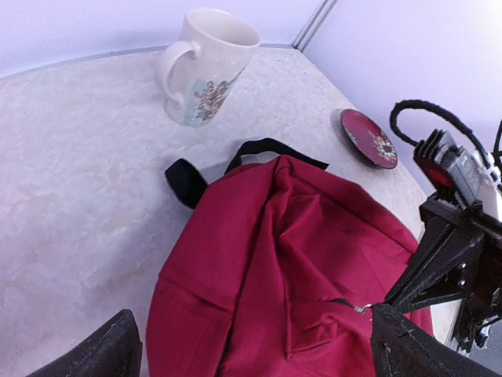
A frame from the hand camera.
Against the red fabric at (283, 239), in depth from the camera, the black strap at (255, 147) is farther.
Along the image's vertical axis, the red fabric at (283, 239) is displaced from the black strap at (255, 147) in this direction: down.
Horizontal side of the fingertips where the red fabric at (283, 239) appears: right
